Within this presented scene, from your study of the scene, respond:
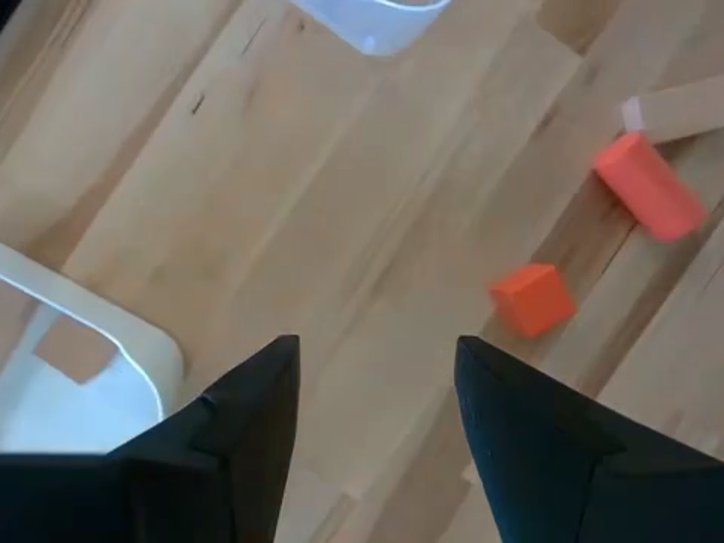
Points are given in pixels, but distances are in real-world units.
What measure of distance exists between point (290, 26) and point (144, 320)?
186 millimetres

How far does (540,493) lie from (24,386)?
29.3cm

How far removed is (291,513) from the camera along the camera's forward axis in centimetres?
29.2

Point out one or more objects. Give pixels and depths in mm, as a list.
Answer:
- wood block (684, 109): 289 mm
- red cube (530, 296): 272 mm
- red bar (647, 186): 279 mm
- white bin (32, 395): 268 mm

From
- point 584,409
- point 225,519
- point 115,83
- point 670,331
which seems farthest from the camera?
point 670,331

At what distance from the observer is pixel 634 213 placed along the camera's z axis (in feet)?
0.955

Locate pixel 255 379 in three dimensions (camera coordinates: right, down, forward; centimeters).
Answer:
(-1.8, 1.8, 8.0)

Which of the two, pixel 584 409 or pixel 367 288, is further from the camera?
pixel 367 288

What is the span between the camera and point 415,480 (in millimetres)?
299

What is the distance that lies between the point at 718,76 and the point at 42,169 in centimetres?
38.9

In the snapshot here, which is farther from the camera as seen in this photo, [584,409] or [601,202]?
[601,202]

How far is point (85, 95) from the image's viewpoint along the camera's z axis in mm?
262

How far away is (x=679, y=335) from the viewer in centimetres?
31.3

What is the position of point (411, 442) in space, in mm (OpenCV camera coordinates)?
(29, 104, 297)

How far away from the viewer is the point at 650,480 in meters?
0.053

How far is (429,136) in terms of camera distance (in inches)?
11.26

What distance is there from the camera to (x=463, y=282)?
0.294 meters

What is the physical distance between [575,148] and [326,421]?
8.68 inches
